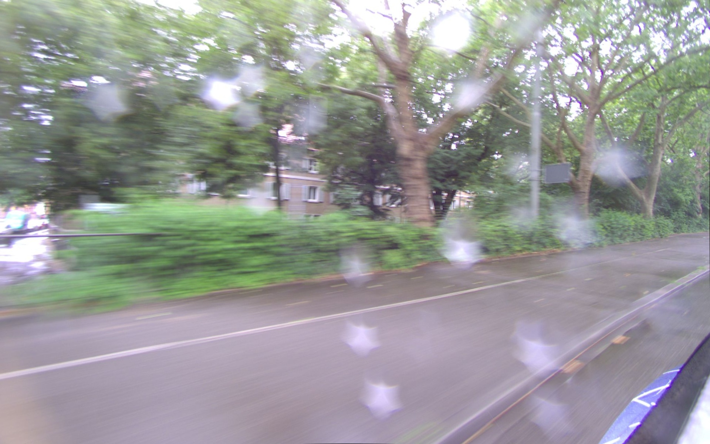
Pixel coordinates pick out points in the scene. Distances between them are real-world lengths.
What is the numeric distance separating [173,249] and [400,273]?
4.97m

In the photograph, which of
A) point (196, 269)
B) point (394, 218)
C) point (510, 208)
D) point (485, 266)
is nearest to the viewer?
point (196, 269)

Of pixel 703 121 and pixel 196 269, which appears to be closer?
pixel 196 269

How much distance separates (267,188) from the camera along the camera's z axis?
35.9 m

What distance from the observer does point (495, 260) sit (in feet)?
37.0

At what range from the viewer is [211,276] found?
638 cm

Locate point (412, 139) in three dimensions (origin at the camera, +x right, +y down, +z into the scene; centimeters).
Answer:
(171, -207, 1011)

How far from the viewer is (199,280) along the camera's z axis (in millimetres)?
6257

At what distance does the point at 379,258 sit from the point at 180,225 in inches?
191

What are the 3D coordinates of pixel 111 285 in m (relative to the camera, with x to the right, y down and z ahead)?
(-3.48, 0.95, 5.35)

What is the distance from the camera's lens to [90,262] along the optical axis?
217 inches

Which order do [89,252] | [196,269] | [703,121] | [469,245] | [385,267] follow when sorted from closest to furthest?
[89,252], [196,269], [385,267], [469,245], [703,121]

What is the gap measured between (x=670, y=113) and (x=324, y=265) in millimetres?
27932

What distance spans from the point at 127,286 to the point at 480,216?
11440mm

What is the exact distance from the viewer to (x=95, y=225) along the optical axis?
233 inches

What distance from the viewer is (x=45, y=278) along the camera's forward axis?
16.5 feet

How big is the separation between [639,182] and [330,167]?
2322 cm

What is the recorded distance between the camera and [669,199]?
103 feet

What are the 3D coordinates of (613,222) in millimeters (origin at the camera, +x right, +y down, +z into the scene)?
(12758, 220, 17802)

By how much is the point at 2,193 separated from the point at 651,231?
3216 cm

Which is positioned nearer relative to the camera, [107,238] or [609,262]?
[107,238]

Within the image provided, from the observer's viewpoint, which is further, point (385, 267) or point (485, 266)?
point (485, 266)

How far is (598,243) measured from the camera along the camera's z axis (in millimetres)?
16530
